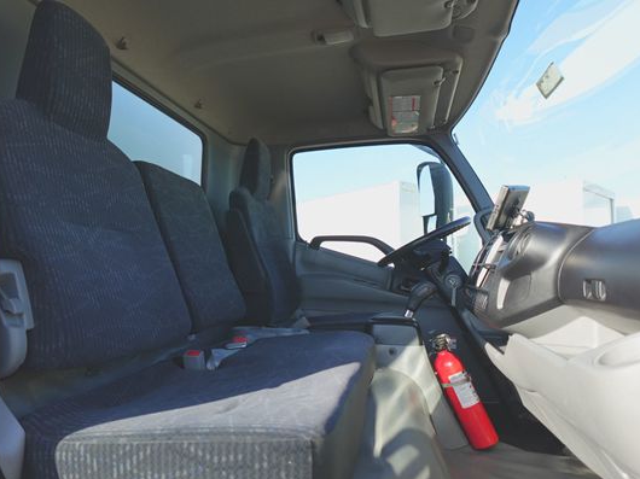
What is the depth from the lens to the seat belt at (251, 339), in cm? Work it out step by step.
Edge pixels: (206, 367), (307, 329)
Physical size parallel to the image plane: about 33.2 cm
Size in the image = sqrt((307 - 206)^2 + (367 - 329)^2) = 108 px
Focal length: about 430 px
Distance from the camera = focal length * physical size / size in the image = 430 * 33.2 / 108 = 132.2 cm
